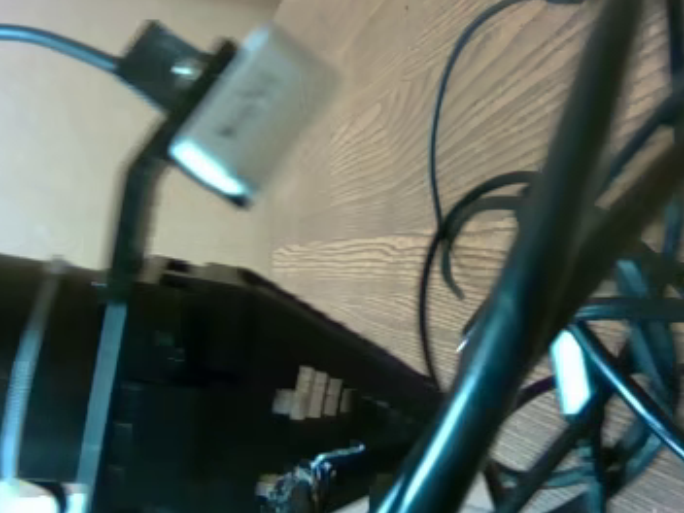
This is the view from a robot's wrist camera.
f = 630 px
If I drew a straight line from the spot at pixel <519, 6> to the spot at pixel <593, 366>, how long would it be (inches)? Tell me briefly. roughly 9.4 inches
dist the spot at pixel <140, 302> to the spot at pixel <255, 263> (inches)? Tell me briefly. I get 35.4 inches.
If I'm looking through this camera, how far away is the spot at pixel <255, 263> (inches)? Tell me briefly. Roughly 40.4 inches from the viewpoint.
Of the two, the spot at pixel <593, 366> and the spot at pixel <238, 428>, which is closest to the camera? Tell me briefly. The spot at pixel <238, 428> sits closer.
